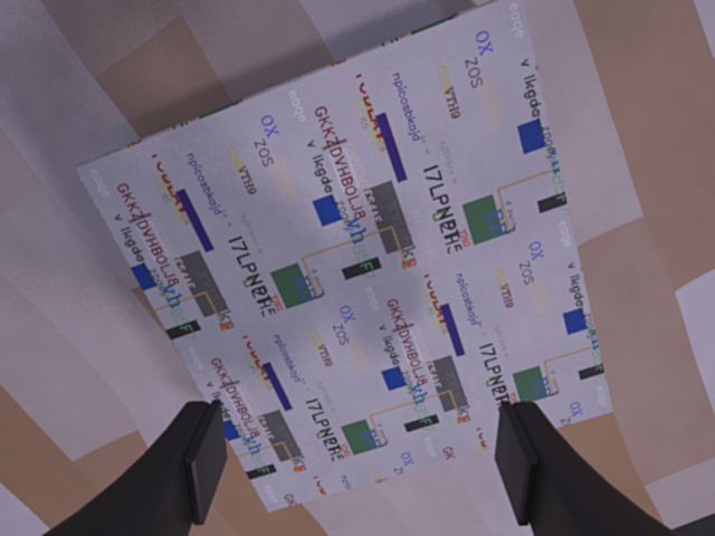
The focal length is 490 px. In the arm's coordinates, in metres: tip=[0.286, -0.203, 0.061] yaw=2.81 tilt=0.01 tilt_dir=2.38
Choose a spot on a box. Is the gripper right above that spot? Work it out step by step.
Box: at (366, 257)
Where the gripper would land: (358, 306)
Error right in the picture ≈ 0.003 m
Error up in the picture ≈ 0.018 m
Picture right, in the arm's axes = (cos(yaw), sin(yaw)) = (cos(2.81), sin(2.81)) = (-0.946, 0.326)
Picture up, in the arm's axes = (-sin(yaw), cos(yaw)) = (-0.326, -0.946)
Move = error right × picture right + error up × picture up = 0.003 × (-0.946, 0.326) + 0.018 × (-0.326, -0.946) = (-0.009, -0.016) m
New position = tip + move = (0.286, -0.203) + (-0.009, -0.016) = (0.277, -0.219) m
Distance to move = √((-0.009)² + (-0.016)²) = 0.018 m
Lined up (within 0.02 m)? 0.018 < 0.02, so yes
